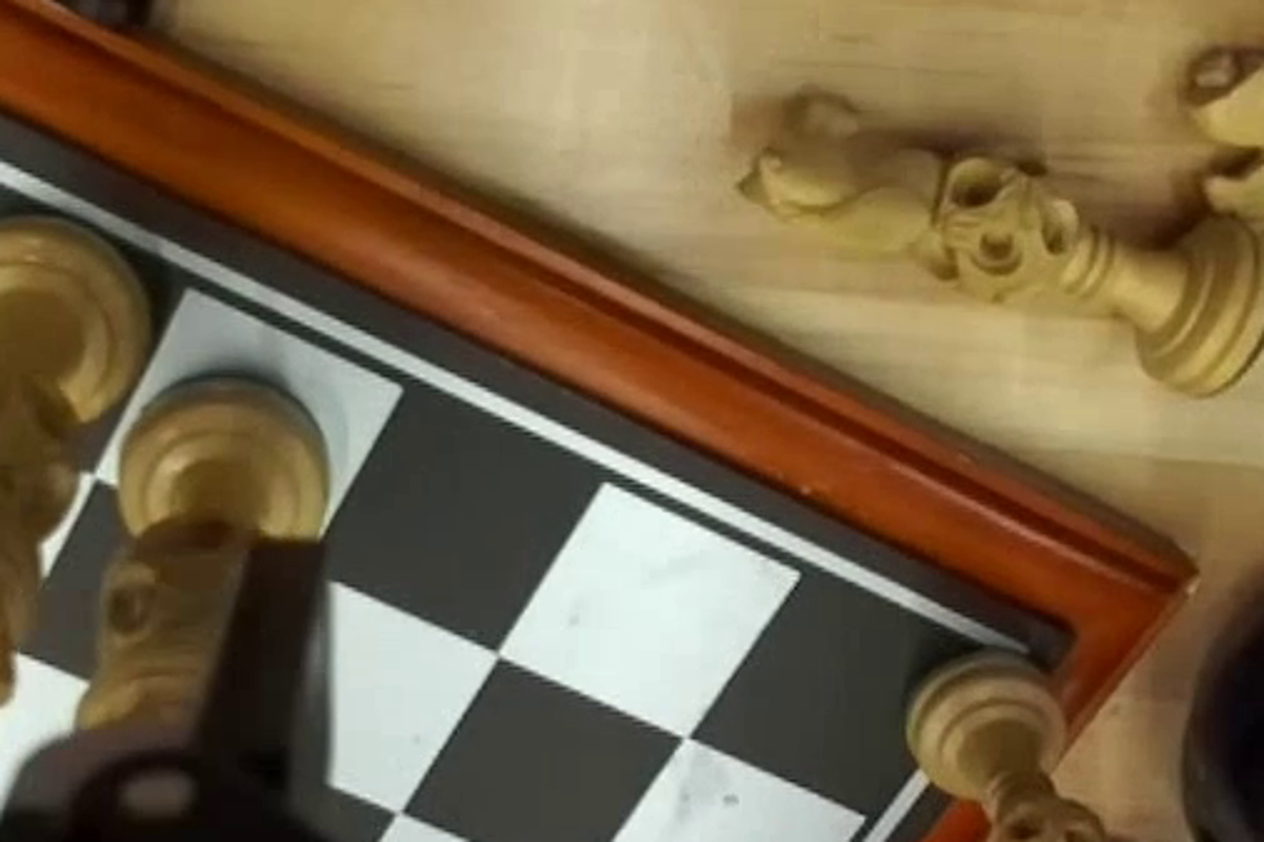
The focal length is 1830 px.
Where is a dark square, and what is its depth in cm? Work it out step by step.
Position in the image: (550, 763)
Edge pixels: (453, 735), (626, 814)
Apparent size = √((626 − 453)² + (814 − 735)²) = 190 px
Actual size ≈ 3.6 cm
Depth = focal length × actual size ÷ apparent size = 1830 × 3.6 ÷ 190 = 34.7 cm
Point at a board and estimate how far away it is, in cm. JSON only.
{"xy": [660, 543], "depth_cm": 32.2}
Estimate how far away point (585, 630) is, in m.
0.328
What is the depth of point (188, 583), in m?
0.254
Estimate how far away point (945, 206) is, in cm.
29.8
